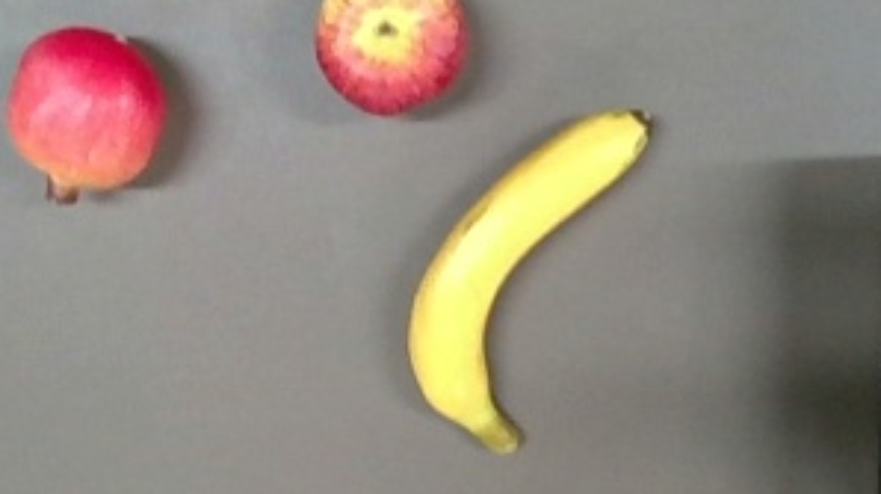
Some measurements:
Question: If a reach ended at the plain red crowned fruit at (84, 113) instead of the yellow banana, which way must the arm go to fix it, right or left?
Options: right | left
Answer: right

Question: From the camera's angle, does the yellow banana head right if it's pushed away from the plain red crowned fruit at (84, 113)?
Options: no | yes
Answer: yes

